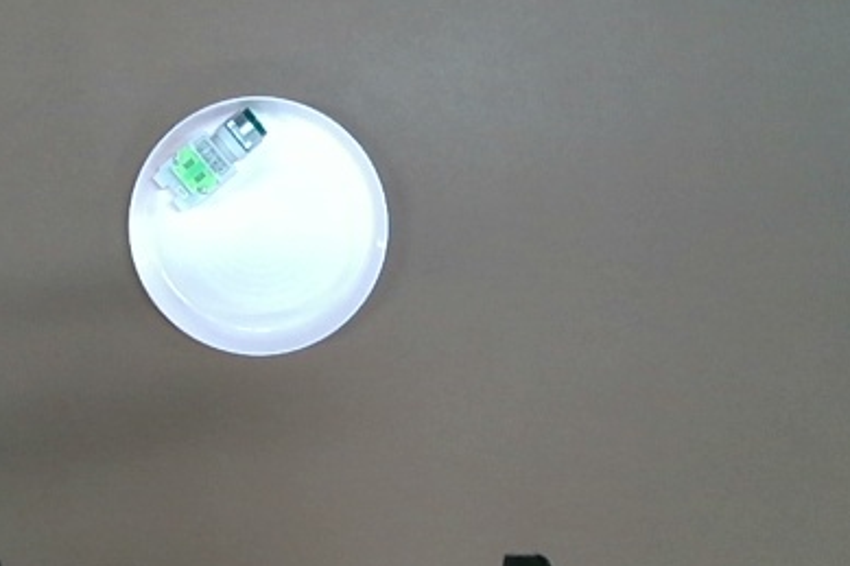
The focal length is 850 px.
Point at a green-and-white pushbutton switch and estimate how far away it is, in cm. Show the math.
Pixel: (202, 164)
Opposite edges: (172, 195), (253, 114)
Size in pixels = sqrt((253 - 172)^2 + (195 - 114)^2) = 115 px
True size: about 7.9 cm
Depth = focal length * true size / size in pixels = 850 * 7.9 / 115 = 58.4 cm
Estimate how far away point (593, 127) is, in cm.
61.6
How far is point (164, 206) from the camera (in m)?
0.61
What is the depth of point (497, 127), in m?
0.61
